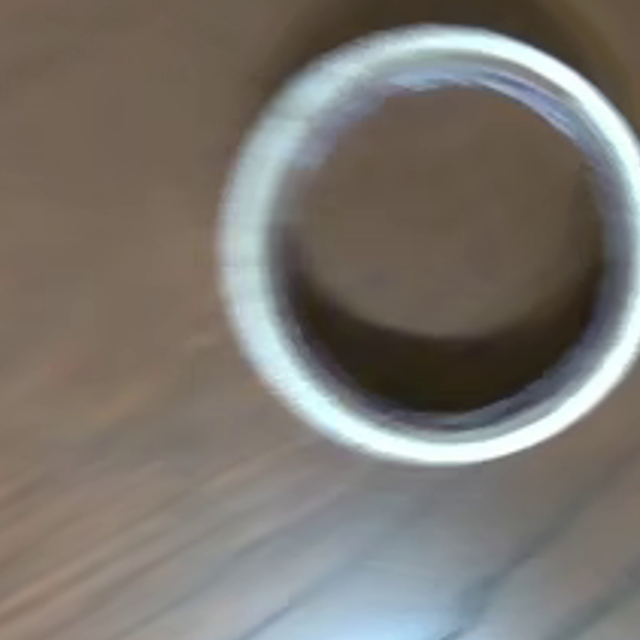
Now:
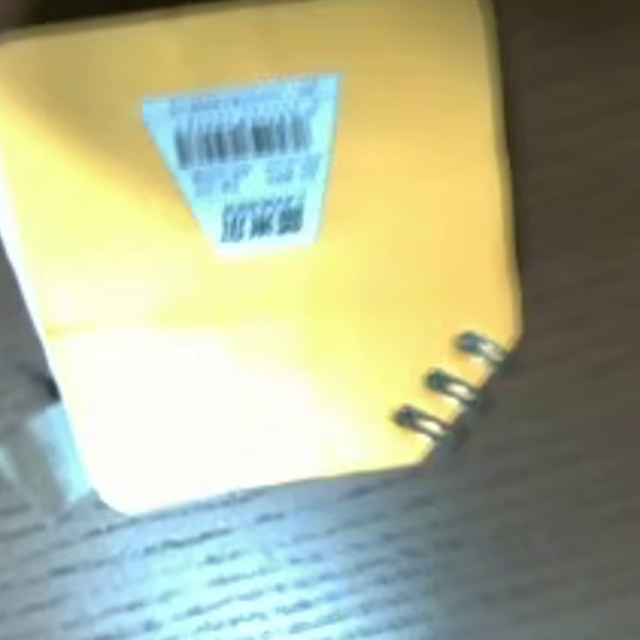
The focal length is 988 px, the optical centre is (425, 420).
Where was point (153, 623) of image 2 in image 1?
out of view
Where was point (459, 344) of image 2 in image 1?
out of view
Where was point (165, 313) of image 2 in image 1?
out of view
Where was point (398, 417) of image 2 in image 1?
out of view
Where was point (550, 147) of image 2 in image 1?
out of view
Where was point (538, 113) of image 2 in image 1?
out of view
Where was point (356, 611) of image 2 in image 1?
out of view
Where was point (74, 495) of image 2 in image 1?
out of view
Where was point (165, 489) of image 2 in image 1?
out of view
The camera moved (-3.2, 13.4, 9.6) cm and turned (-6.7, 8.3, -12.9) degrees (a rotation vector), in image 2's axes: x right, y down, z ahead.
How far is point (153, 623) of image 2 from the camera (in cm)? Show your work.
In image 1: out of view, so can't triangulate
Estimated depth ≈ 20.2 cm
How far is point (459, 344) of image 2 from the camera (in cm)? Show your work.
In image 1: out of view, so can't triangulate
Estimated depth ≈ 17.3 cm
